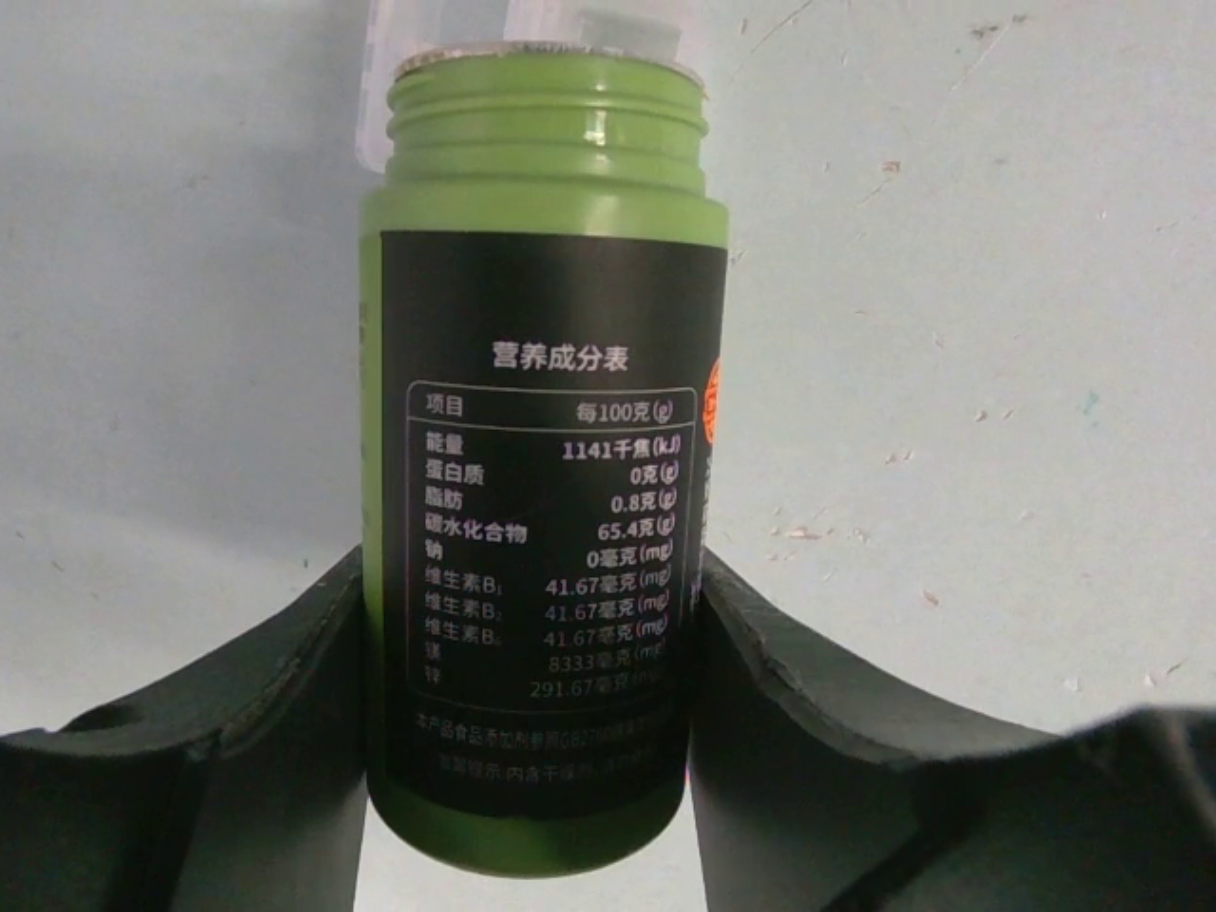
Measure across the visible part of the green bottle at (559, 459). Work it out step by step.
Real size ≈ 4.4 cm
Opposite edges: (363, 459), (709, 459)
Size in pixels = 709 - 363 = 346 px
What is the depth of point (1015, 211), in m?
0.14
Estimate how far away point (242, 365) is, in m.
0.20
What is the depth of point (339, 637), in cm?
10.0
